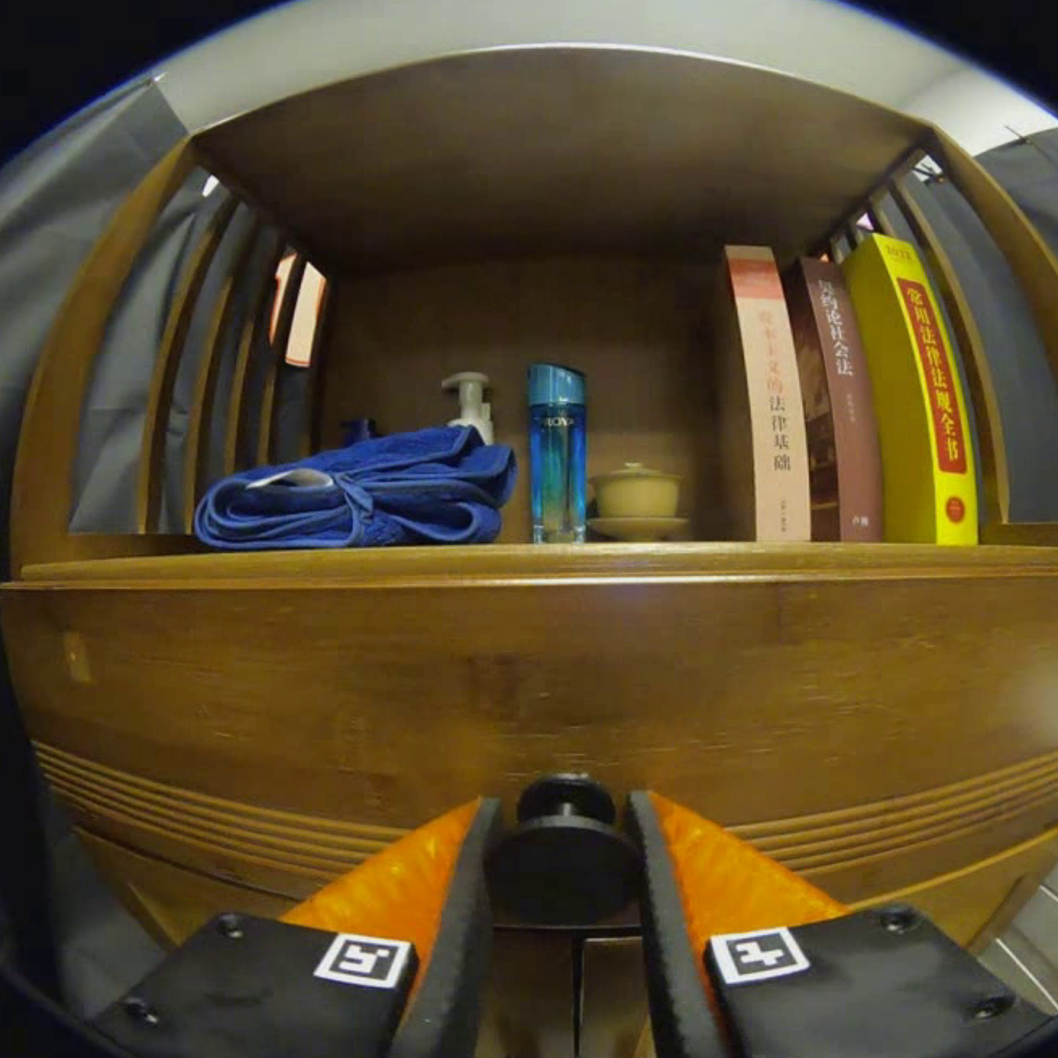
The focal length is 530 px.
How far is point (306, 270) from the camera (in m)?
0.426
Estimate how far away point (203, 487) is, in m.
0.328
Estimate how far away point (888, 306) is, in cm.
27.6
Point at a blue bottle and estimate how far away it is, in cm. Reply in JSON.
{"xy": [555, 385], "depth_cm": 46.1}
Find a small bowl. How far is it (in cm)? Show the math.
Pixel: (634, 490)
Opposite edges: (597, 489), (678, 491)
Span in pixels = √((678 − 597)² + (491 − 489)²) = 81 px
Real span ≈ 7.2 cm
Depth = focal length × real span / span in pixels = 530 × 7.2 / 81 = 47.1 cm
